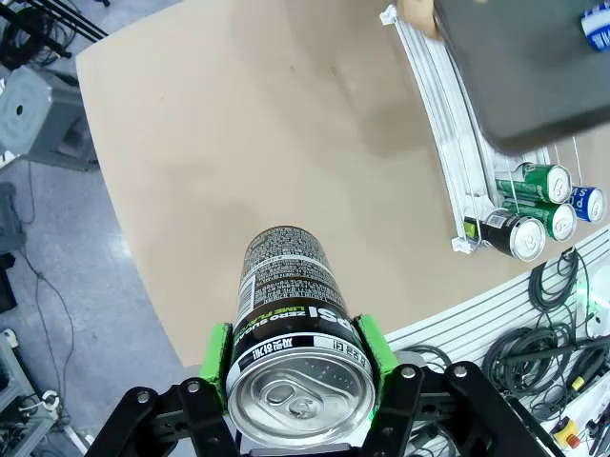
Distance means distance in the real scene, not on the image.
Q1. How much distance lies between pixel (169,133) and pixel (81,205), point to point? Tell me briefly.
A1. Roughly 1.154 m in a straight line.

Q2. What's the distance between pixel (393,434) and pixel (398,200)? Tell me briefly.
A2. Around 0.437 m, point to point.

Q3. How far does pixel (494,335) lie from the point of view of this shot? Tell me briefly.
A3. About 0.714 m.

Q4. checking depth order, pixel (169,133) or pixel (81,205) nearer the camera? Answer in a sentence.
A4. Pixel (169,133) is in front.

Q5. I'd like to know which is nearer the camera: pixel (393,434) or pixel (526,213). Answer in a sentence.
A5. I'd say pixel (393,434).

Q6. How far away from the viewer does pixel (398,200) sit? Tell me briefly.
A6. About 0.488 m from the camera.

